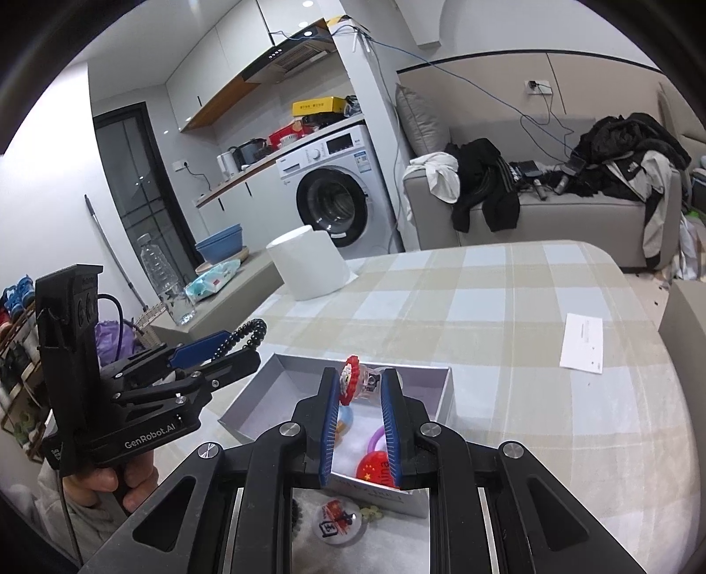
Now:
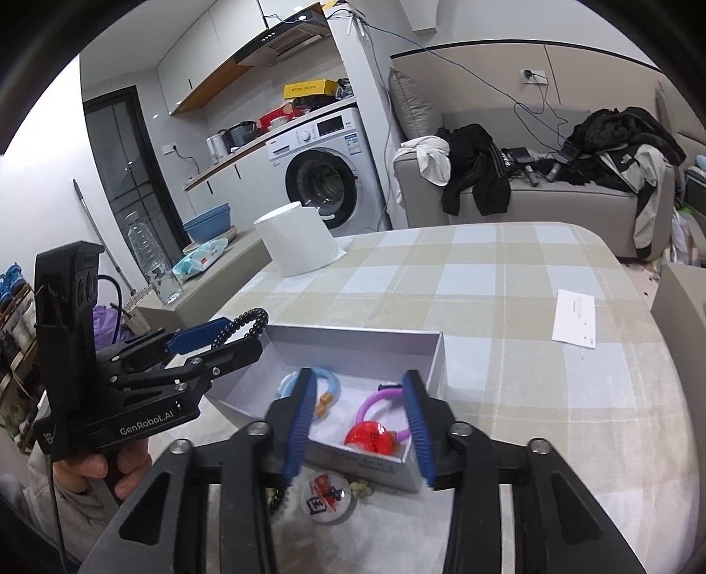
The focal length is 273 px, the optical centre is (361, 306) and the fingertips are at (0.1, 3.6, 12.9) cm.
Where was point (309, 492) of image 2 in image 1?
[321, 516]
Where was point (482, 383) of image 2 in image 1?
[490, 412]
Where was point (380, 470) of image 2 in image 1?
[389, 499]
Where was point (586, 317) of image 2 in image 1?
[594, 341]
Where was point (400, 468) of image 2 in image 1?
[408, 498]
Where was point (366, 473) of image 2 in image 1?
[376, 500]
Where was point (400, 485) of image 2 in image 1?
[408, 512]
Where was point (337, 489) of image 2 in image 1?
[348, 513]
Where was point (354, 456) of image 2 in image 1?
[365, 487]
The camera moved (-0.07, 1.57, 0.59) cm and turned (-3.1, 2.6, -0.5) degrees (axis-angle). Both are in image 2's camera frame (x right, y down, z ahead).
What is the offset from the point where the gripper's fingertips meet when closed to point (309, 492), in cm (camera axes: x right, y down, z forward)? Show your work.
Same point in image 1: (321, 516)
Lens distortion: too large to triangulate
Depth ≈ 16.5 cm
Right of the camera ≈ -3.8 cm
Down from the camera ≈ 13.8 cm
Offset = (right, down, depth) − fingertips = (-3.8, 13.8, 16.5) − (0.1, 3.6, 12.9) = (-3.9, 10.2, 3.6) cm
Between the fingers? no
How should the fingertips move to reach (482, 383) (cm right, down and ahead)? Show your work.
Same point in image 1: (490, 412)
Lens distortion: too large to triangulate
Depth ≈ 20.7 cm
Right of the camera ≈ 10.3 cm
Down from the camera ≈ 6.5 cm
Offset = (right, down, depth) − fingertips = (10.3, 6.5, 20.7) − (0.1, 3.6, 12.9) = (10.2, 2.9, 7.8) cm
Between the fingers? no
